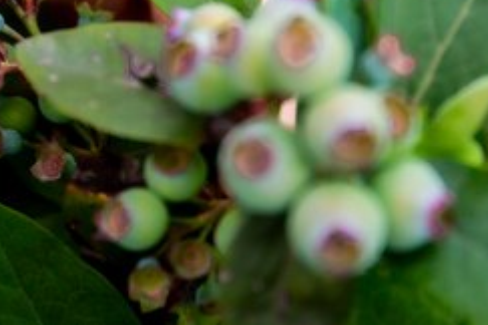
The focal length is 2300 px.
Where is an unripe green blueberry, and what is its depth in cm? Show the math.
Pixel: (300, 45)
Edges: (264, 3), (334, 85)
Size in the image = sqrt((334 - 264)^2 + (85 - 3)^2) = 108 px
Actual size: about 1.2 cm
Depth = focal length * actual size / size in the image = 2300 * 1.2 / 108 = 25.6 cm
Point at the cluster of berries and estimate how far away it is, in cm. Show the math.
Pixel: (290, 139)
Edges: (157, 71), (446, 223)
Size in the image = sqrt((446 - 157)^2 + (223 - 71)^2) = 327 px
Actual size: about 3.7 cm
Depth = focal length * actual size / size in the image = 2300 * 3.7 / 327 = 26.0 cm
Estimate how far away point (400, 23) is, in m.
0.28
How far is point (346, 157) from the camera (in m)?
0.26
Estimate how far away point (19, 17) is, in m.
0.33
